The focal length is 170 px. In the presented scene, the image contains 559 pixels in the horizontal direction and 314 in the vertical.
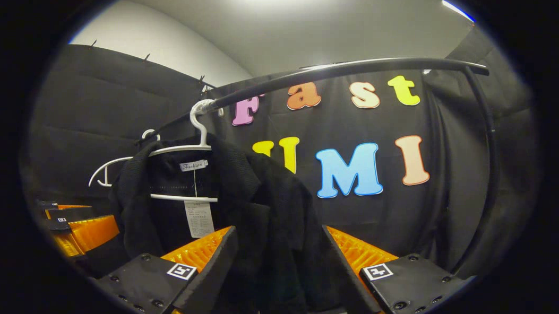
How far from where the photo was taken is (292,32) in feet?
5.622

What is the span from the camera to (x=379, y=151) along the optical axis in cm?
78.4

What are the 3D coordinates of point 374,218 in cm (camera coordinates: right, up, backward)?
(48.4, -35.8, -71.8)

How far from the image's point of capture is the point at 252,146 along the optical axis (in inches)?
42.13

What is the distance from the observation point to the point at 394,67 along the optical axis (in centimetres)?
13.3

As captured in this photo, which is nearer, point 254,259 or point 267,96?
point 254,259

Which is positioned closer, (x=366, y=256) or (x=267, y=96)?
(x=366, y=256)

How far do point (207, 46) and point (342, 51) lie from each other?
6.714 ft

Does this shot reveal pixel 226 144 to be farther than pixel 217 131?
No

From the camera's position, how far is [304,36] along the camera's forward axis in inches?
69.82

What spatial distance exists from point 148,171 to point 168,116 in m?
1.071

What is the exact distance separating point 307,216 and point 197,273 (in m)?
0.260

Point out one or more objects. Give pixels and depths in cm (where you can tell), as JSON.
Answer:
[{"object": "empty white hanger", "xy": [115, 165]}, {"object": "black rail", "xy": [343, 70], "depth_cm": 15.9}, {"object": "black knit jacket", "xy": [268, 227], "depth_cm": 26.6}]

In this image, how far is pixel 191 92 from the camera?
48.55 inches

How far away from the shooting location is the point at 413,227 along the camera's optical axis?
0.609 metres

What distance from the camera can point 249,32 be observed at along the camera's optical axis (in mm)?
1701

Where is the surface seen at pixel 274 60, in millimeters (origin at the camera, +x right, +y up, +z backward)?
(-90, 1817, -2395)

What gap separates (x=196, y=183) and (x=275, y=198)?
144 millimetres
